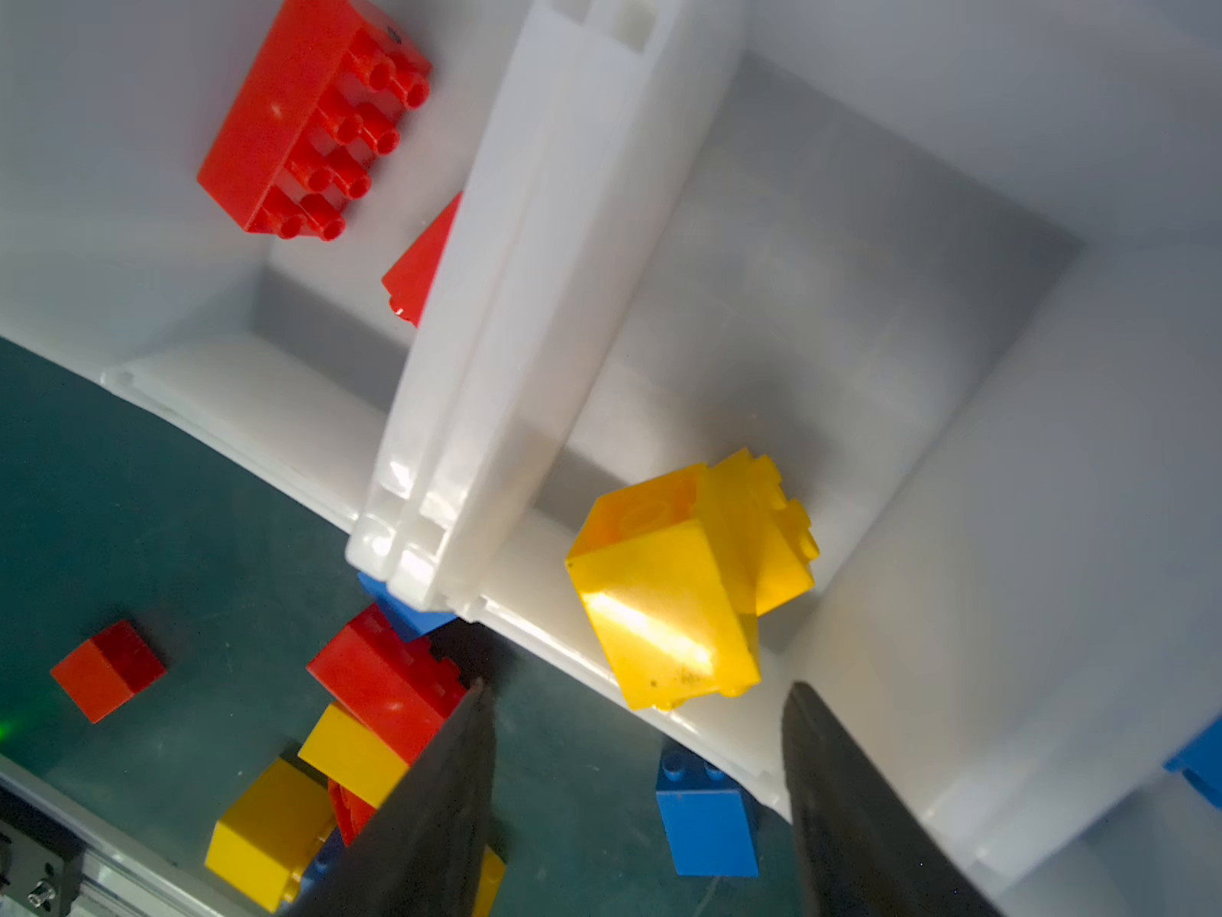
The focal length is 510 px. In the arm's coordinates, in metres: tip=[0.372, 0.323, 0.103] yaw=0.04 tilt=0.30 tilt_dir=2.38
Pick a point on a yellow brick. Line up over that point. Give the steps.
Yellow brick: at (341, 750)
Where the gripper would land: (640, 640)
Gap right in the picture ≈ -0.121 m
Gap up in the picture ≈ -0.088 m
Picture right, in the arm's axes = (cos(yaw), sin(yaw)) = (cos(0.04), sin(0.04)) = (0.999, 0.040)
Picture up, in the arm's axes = (-sin(yaw), cos(yaw)) = (-0.040, 0.999)
Move = gap right × picture right + gap up × picture up = -0.121 × (0.999, 0.040) + (-0.088) × (-0.040, 0.999) = (-0.117, -0.093) m
New position = tip + move = (0.372, 0.323) + (-0.117, -0.093) = (0.255, 0.230) m
Length of the move = √((-0.117)² + (-0.093)²) = 0.149 m
Already lined up (within 0.02 m)? 0.149 ≥ 0.02, so no
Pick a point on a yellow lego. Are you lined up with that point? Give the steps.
Yellow lego: at (693, 552)
Where the gripper would land: (640, 640)
Gap right in the picture ≈ 0.011 m
Gap up in the picture ≈ 0.022 m
Picture right, in the arm's axes = (cos(yaw), sin(yaw)) = (cos(0.04), sin(0.04)) = (0.999, 0.040)
Picture up, in the arm's axes = (-sin(yaw), cos(yaw)) = (-0.040, 0.999)
Move = gap right × picture right + gap up × picture up = 0.011 × (0.999, 0.040) + 0.022 × (-0.040, 0.999) = (0.010, 0.022) m
New position = tip + move = (0.372, 0.323) + (0.010, 0.022) = (0.382, 0.345) m
Length of the move = √(0.010² + 0.022²) = 0.024 m
Lined up (within 0.02 m)? 0.024 ≥ 0.02, so no
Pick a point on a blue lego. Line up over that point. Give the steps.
Blue lego: at (708, 810)
Where the gripper would land: (640, 640)
Gap right in the picture ≈ 0.017 m
Gap up in the picture ≈ -0.104 m
Picture right, in the arm's axes = (cos(yaw), sin(yaw)) = (cos(0.04), sin(0.04)) = (0.999, 0.040)
Picture up, in the arm's axes = (-sin(yaw), cos(yaw)) = (-0.040, 0.999)
Move = gap right × picture right + gap up × picture up = 0.017 × (0.999, 0.040) + (-0.104) × (-0.040, 0.999) = (0.021, -0.103) m
New position = tip + move = (0.372, 0.323) + (0.021, -0.103) = (0.393, 0.220) m
Length of the move = √(0.021² + (-0.103)²) = 0.105 m
Already lined up (within 0.02 m)? 0.105 ≥ 0.02, so no
